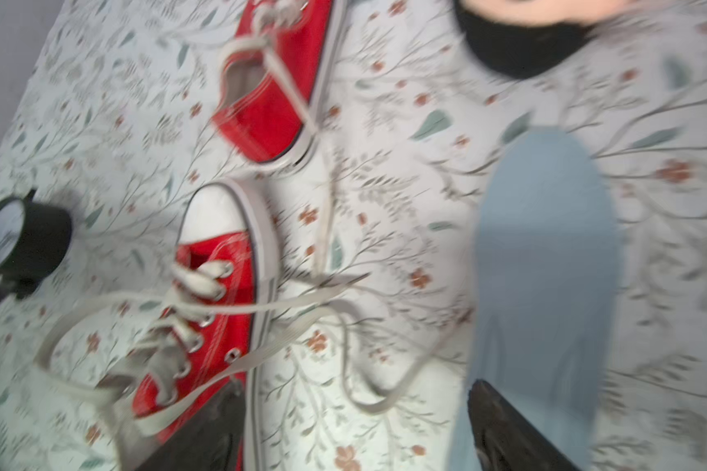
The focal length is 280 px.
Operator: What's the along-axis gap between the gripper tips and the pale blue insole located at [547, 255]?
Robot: About 93 mm.
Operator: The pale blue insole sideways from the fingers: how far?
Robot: 121 mm to the right.
